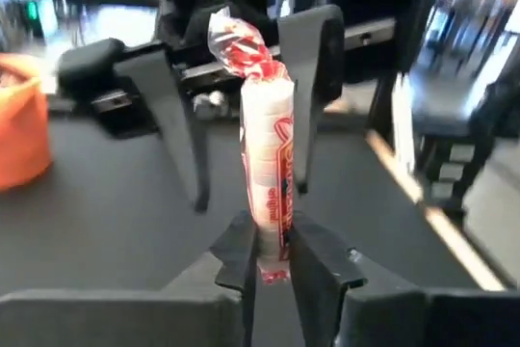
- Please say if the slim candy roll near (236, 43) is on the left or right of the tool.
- left
